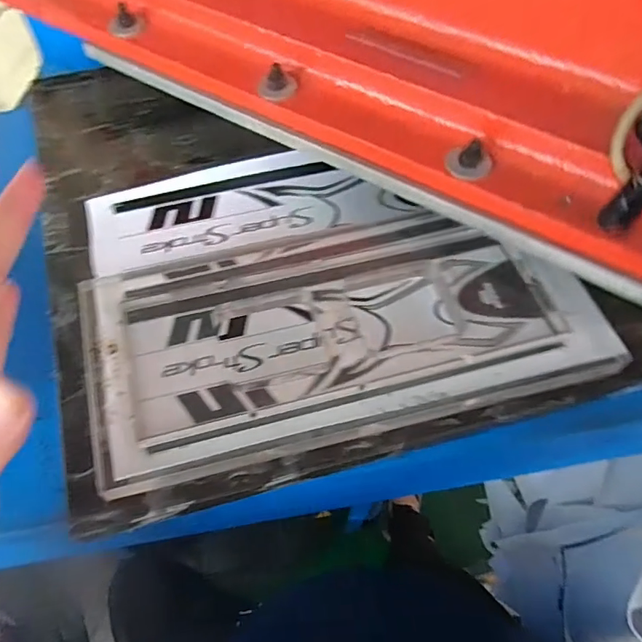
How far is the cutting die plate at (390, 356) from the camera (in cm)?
32.2
